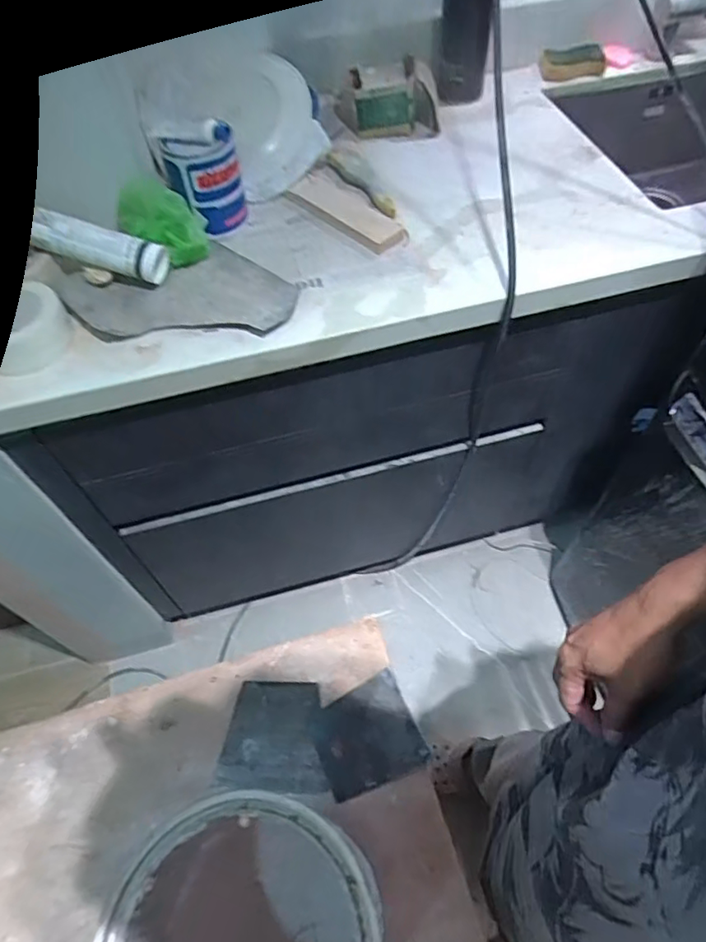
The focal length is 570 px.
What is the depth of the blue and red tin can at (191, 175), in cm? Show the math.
Edge pixels: (186, 119), (212, 236)
Physical size ≈ 16.5 cm
Size in the image = √((212 − 186)² + (236 − 119)²) = 120 px
Distance from the camera = focal length × physical size ÷ size in the image = 570 × 16.5 ÷ 120 = 78.4 cm
